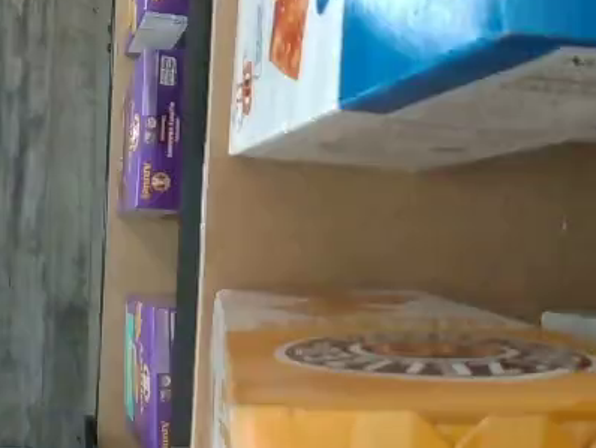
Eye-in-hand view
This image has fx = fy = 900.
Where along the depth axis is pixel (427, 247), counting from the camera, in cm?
35.4

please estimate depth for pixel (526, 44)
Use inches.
5.4

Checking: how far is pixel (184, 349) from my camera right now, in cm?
37.6

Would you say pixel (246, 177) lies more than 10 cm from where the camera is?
Yes.

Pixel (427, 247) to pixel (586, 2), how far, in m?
0.228

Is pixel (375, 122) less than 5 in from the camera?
No.

